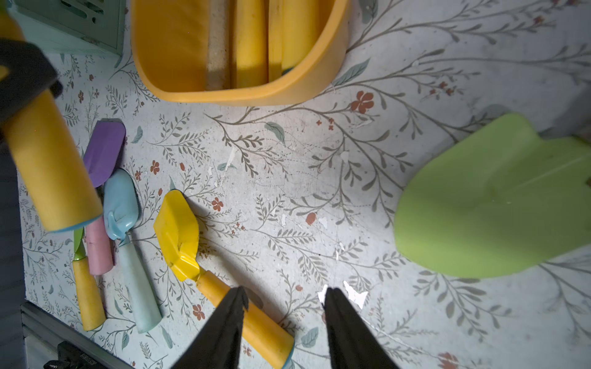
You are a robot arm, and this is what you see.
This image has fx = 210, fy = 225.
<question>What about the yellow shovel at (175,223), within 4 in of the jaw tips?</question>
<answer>no</answer>
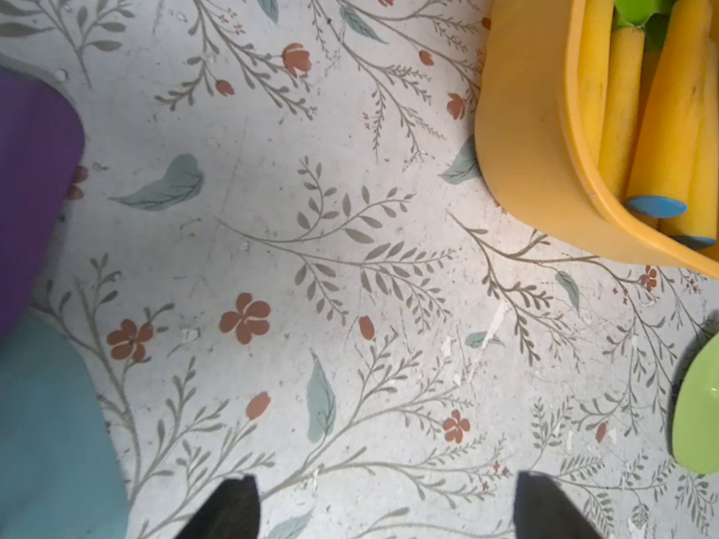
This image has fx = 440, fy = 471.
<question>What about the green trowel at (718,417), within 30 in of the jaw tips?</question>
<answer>yes</answer>
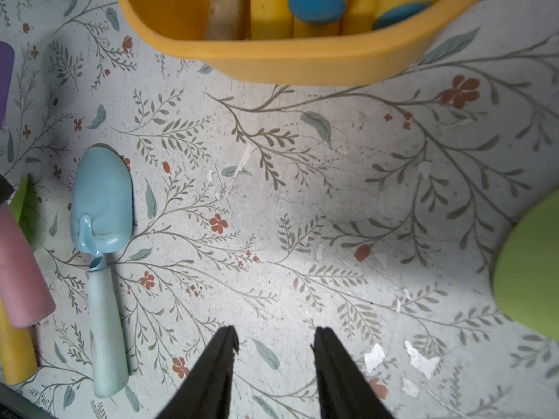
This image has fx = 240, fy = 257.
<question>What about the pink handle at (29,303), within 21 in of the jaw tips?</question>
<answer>yes</answer>
